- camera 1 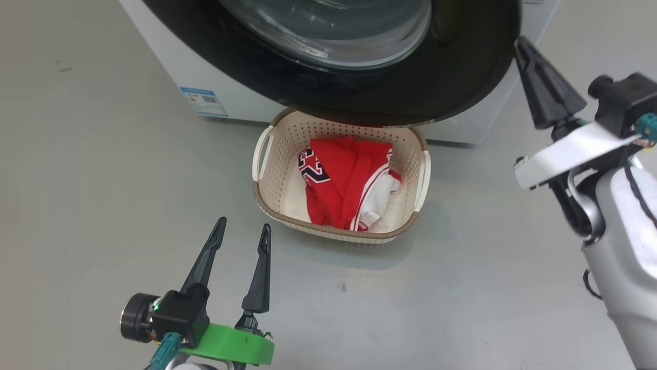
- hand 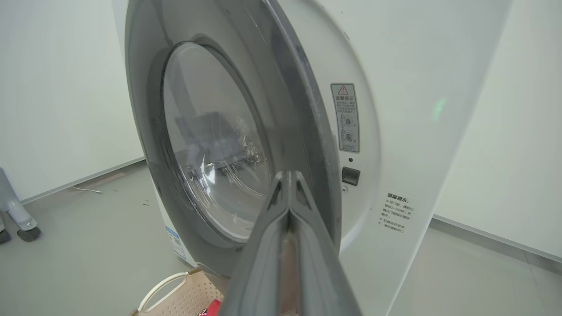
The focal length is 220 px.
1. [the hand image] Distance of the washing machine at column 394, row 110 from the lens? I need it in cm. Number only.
19.7
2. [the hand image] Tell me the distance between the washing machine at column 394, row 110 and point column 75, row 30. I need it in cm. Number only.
111.3
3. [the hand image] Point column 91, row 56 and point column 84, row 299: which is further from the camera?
point column 91, row 56
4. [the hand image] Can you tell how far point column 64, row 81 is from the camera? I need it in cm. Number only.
77.4
